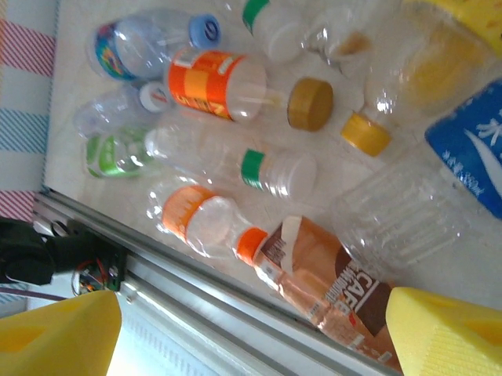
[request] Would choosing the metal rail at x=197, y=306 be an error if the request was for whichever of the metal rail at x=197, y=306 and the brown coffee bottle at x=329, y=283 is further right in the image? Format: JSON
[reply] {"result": "yes"}
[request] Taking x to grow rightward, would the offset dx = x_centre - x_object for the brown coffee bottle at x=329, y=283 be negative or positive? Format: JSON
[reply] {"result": "negative"}
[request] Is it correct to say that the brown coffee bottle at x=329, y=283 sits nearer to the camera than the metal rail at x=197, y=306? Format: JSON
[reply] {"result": "yes"}
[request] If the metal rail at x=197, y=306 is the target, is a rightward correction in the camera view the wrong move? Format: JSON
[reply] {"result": "yes"}
